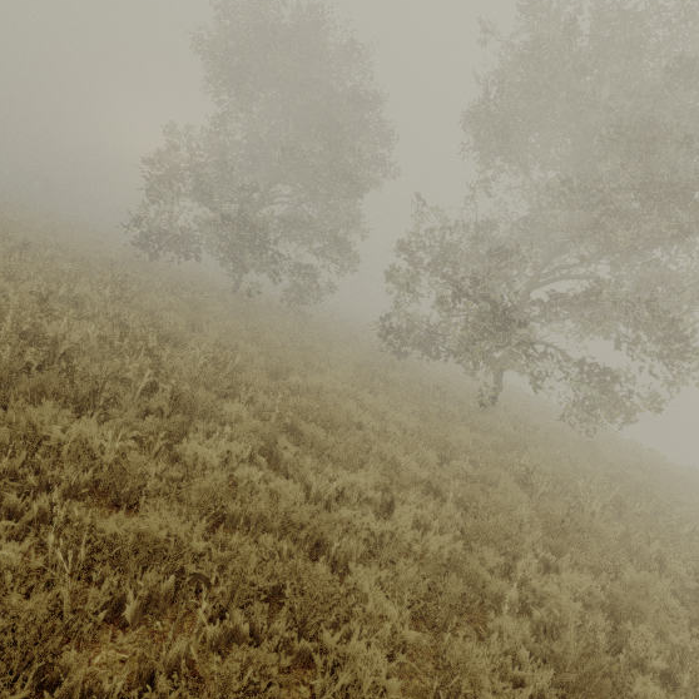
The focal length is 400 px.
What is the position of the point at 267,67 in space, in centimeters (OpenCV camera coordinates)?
(-378, -1312, 1858)

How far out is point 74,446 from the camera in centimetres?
410

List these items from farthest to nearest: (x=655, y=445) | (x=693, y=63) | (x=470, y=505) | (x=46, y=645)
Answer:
1. (x=655, y=445)
2. (x=693, y=63)
3. (x=470, y=505)
4. (x=46, y=645)

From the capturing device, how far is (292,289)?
70.4 ft

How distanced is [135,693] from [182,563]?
1.01 m

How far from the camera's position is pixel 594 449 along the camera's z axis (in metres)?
14.3

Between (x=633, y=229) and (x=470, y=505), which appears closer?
(x=470, y=505)

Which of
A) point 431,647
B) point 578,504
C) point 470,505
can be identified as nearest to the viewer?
point 431,647

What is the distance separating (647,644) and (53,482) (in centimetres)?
604

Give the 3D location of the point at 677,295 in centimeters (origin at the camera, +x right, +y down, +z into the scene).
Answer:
(900, -150, 1053)

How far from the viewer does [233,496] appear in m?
4.78

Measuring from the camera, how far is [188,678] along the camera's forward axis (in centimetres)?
259

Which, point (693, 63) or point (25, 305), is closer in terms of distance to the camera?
point (25, 305)

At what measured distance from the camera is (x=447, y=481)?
7.05 m

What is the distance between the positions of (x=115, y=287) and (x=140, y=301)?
736mm

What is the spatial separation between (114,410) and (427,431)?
612cm

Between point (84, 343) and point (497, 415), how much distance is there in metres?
12.0

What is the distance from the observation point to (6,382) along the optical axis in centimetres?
520

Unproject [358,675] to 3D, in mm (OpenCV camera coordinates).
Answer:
(67, 2127, 2657)

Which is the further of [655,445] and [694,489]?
[655,445]

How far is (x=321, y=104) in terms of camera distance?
17.9 m

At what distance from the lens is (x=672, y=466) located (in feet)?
50.2

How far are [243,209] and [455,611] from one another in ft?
59.1
